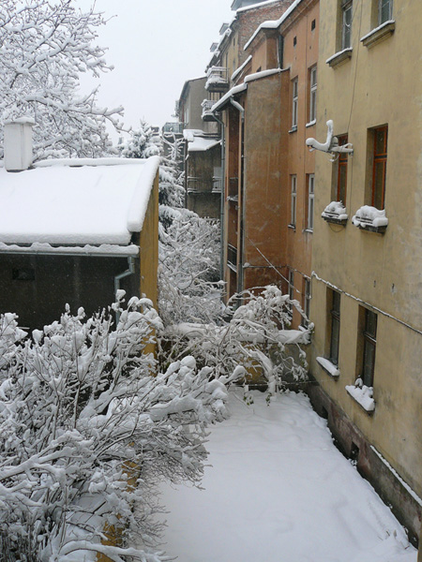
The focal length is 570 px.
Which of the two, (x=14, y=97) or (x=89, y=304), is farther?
(x=14, y=97)

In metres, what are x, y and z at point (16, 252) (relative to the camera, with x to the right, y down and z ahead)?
(-2.75, -0.40, 8.08)

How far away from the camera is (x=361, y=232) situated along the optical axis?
975 centimetres

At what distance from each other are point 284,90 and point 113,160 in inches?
324

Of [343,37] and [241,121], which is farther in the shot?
[241,121]

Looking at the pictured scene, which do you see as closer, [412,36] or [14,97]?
[412,36]

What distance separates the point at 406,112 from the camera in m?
7.93

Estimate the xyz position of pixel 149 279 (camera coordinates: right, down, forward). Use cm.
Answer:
(-112, -3, 1040)

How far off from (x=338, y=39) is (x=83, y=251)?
273 inches

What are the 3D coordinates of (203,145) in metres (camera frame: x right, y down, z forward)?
(-0.42, -7.12, 30.03)

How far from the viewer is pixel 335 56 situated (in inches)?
426

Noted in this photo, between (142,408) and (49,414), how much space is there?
0.89m

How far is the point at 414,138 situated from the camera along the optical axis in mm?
7633

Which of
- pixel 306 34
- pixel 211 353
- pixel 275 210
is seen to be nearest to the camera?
pixel 211 353

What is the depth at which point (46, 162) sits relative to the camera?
10.9 m

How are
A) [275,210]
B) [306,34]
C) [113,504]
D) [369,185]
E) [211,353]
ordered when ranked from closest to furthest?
[113,504] → [369,185] → [211,353] → [306,34] → [275,210]

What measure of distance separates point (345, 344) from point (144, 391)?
6.38 meters

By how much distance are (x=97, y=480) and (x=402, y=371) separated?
17.0 ft

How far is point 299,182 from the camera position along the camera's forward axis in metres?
15.8

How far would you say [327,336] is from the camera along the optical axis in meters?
12.0

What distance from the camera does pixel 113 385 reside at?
5.13 metres

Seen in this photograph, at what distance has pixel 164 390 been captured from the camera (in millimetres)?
4801

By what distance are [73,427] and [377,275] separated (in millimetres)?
5868
